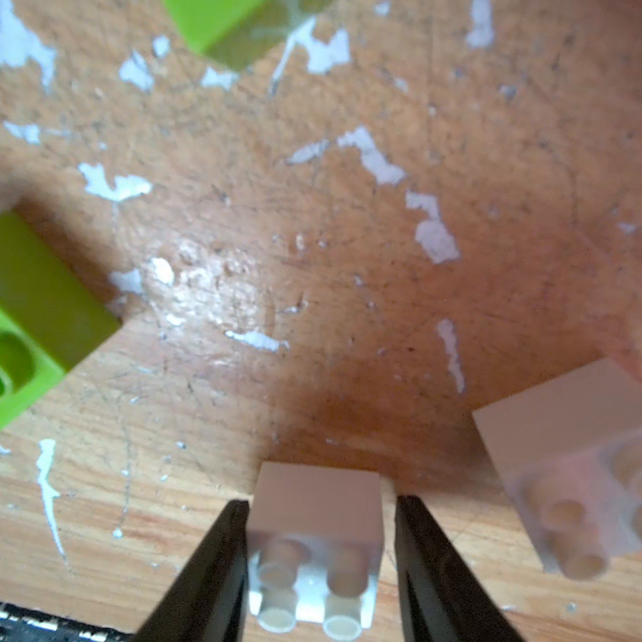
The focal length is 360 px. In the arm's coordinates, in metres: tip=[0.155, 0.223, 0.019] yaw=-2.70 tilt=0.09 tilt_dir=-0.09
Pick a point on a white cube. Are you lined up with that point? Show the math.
White cube: at (316, 522)
Going straight down, the gripper lands at: (325, 518)
Error right in the image ~ -0.001 m
Error up in the image ~ 0.009 m
Image right, in the arm's axes = (cos(yaw), sin(yaw)) = (cos(-2.70), sin(-2.70)) = (-0.904, -0.427)
Image up, in the arm's axes = (-sin(yaw), cos(yaw)) = (0.427, -0.904)
Move = error right * image right + error up * image up = -0.001 * (-0.904, -0.427) + 0.009 * (0.427, -0.904) = (0.005, -0.008) m
New position = tip + move = (0.155, 0.223) + (0.005, -0.008) = (0.160, 0.215) m
Distance to move = sqrt(0.005**2 + (-0.008)**2) = 0.009 m
Lined up (within 0.02 m)? 0.009 < 0.02, so yes
